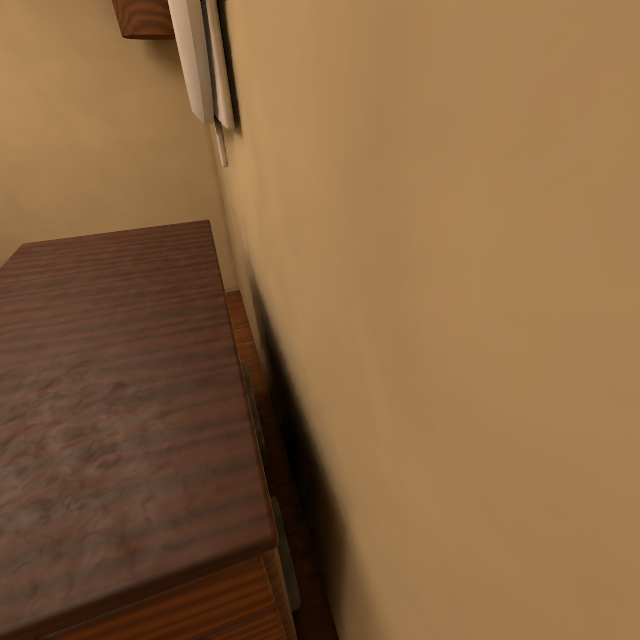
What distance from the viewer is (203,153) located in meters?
2.46

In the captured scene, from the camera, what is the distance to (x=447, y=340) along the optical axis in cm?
22.4

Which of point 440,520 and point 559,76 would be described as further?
point 440,520

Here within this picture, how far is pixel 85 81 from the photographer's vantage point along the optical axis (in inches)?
81.05

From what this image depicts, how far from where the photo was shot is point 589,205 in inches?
4.89

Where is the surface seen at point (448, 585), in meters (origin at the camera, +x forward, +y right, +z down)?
(0.297, 0.111, 0.228)

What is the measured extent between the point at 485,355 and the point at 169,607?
60.1 centimetres

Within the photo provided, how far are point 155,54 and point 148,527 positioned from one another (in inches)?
102.05

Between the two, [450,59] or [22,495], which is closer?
[450,59]

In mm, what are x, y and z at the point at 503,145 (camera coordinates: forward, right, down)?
(153, 81, -77)

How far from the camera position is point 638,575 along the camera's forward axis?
0.14m

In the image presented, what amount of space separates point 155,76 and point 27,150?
0.92 meters

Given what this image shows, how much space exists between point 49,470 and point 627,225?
0.78 meters

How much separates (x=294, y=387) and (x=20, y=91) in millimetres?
2463

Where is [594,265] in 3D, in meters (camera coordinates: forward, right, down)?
(0.127, 0.101, -0.020)

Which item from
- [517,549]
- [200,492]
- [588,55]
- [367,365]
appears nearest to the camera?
[588,55]

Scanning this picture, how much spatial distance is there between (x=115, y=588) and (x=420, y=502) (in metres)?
0.42

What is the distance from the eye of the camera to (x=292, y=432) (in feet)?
4.21

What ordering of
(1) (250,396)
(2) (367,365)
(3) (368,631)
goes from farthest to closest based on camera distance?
1. (1) (250,396)
2. (3) (368,631)
3. (2) (367,365)

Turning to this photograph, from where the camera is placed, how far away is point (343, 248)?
0.37 m

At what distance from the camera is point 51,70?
198.8 centimetres

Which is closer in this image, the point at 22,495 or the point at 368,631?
the point at 22,495

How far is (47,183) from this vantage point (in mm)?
2272
